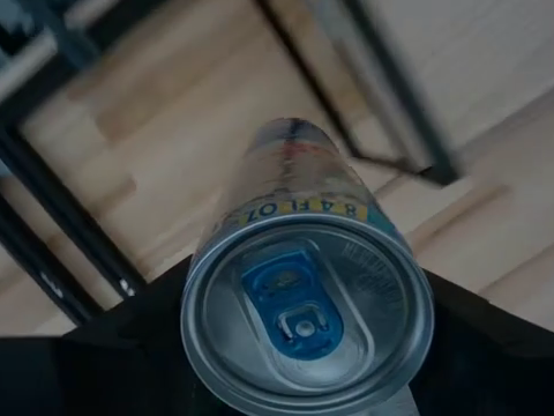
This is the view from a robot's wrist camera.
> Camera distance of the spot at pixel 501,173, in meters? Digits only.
0.350
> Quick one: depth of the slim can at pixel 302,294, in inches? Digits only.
2.9
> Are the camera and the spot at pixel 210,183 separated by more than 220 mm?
yes
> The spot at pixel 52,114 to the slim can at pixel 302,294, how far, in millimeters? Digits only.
344
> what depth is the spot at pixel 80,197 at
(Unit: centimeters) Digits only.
34.4
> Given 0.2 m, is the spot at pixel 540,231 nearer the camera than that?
no
